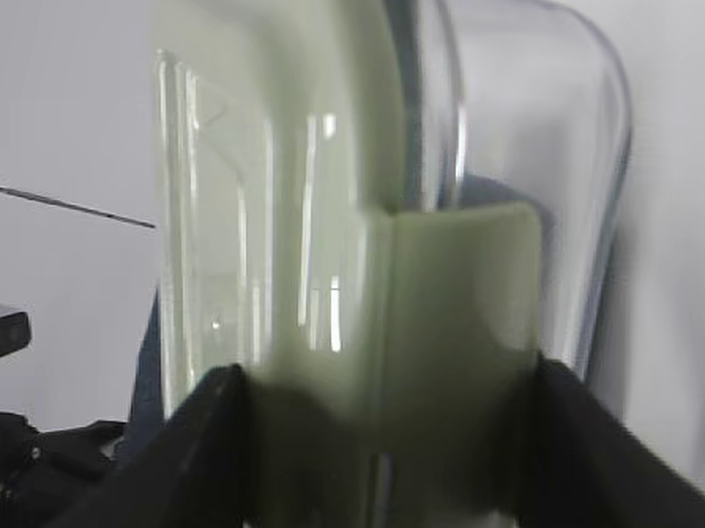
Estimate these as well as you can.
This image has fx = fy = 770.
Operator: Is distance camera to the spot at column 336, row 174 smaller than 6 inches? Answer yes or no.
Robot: yes
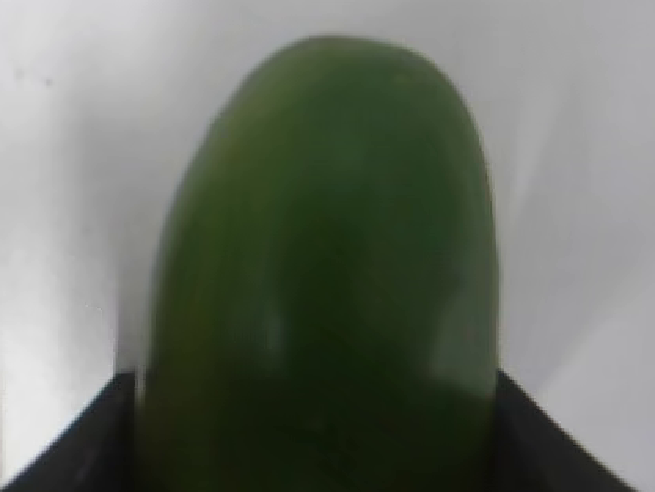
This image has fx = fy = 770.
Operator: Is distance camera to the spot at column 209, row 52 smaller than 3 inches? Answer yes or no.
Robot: no
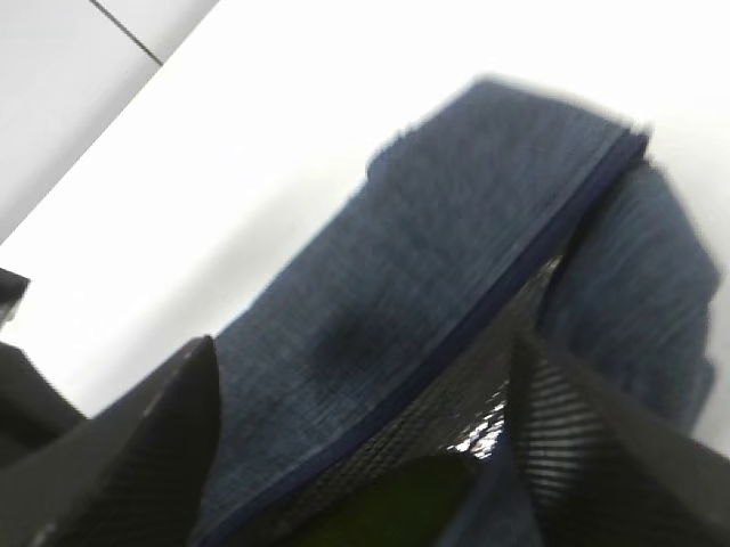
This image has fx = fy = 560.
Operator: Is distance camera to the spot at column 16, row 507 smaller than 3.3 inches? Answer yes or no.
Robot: yes
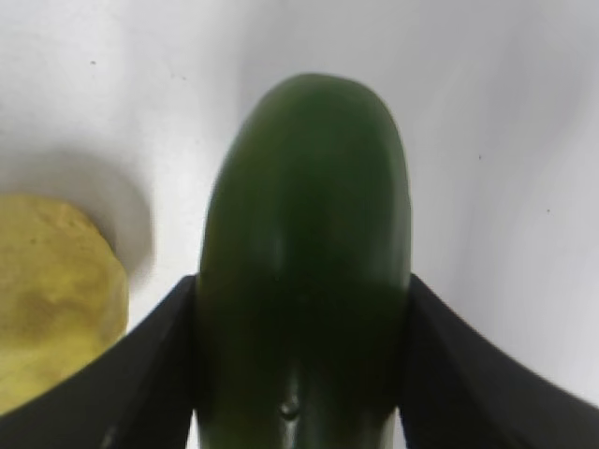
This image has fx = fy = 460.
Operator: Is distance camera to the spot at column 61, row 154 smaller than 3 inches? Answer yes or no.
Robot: no
